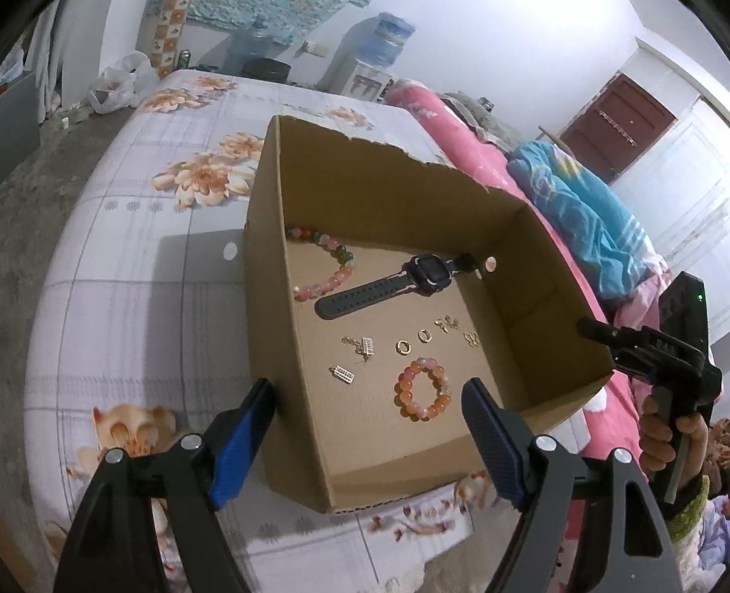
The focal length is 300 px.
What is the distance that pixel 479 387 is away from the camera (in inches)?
3.92

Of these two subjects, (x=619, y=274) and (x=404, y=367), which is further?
(x=619, y=274)

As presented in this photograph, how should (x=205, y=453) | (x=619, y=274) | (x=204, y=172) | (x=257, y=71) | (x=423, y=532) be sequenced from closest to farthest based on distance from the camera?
(x=205, y=453) → (x=423, y=532) → (x=204, y=172) → (x=619, y=274) → (x=257, y=71)

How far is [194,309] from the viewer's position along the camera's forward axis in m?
0.19

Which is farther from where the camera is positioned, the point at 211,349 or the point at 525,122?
the point at 525,122

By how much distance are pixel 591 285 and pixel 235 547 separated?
2.601 feet

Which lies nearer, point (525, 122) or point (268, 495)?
point (268, 495)

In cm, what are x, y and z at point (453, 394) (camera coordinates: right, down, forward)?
(8.0, 8.8, 24.7)

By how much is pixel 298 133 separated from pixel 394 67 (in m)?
2.05

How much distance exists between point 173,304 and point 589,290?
759mm

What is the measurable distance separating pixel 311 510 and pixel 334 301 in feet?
0.53

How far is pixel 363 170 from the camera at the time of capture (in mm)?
228

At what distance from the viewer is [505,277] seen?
33.1cm

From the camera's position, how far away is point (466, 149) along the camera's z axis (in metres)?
0.58

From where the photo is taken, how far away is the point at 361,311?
0.25 m

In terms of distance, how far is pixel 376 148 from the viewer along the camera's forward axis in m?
0.21

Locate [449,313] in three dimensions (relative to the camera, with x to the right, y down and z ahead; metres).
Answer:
(0.088, 0.017, 0.298)

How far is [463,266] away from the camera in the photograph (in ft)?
1.14

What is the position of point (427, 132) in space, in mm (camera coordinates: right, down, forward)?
(151, -401, 627)

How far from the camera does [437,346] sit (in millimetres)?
268

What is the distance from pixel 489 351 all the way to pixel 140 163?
435 millimetres

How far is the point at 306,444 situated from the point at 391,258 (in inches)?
9.33

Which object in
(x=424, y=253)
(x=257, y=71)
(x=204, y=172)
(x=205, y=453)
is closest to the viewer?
(x=205, y=453)
